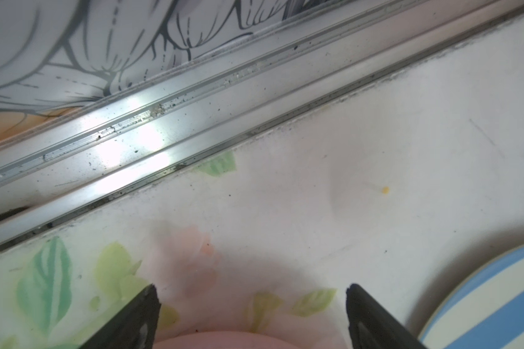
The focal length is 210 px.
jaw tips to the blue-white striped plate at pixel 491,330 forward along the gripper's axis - 1 inch
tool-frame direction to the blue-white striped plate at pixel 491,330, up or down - down
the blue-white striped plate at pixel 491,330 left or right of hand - right
